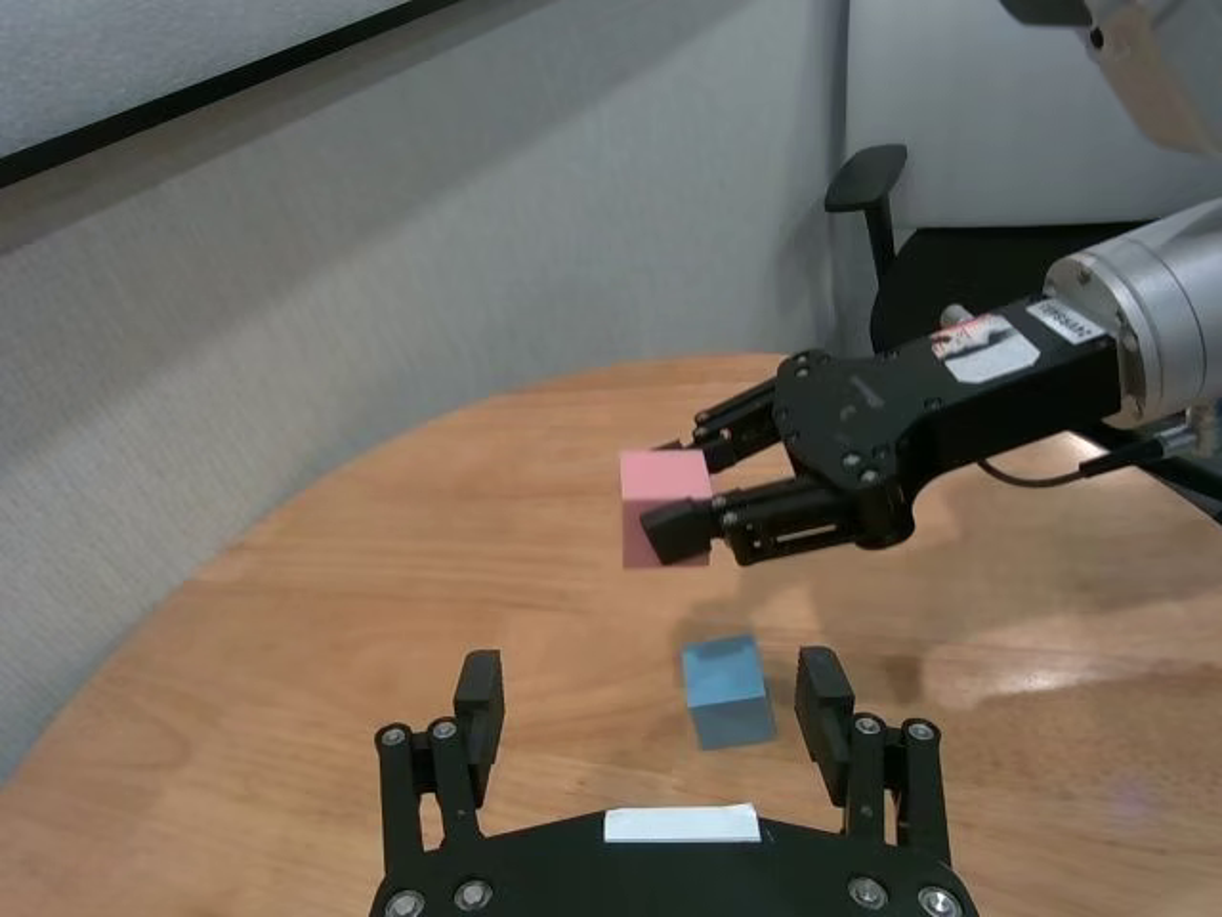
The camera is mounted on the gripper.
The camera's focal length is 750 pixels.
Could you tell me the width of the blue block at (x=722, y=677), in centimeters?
2.9 cm.
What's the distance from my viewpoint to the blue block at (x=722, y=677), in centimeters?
28.8 cm.
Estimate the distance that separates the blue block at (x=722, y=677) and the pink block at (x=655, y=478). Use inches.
3.5 in.
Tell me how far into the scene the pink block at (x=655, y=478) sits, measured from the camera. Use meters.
0.253 m.
